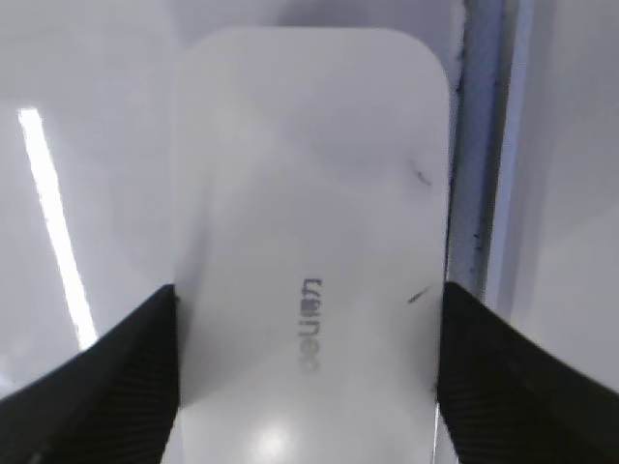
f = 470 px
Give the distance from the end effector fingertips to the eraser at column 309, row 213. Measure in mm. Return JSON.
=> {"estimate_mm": 32}
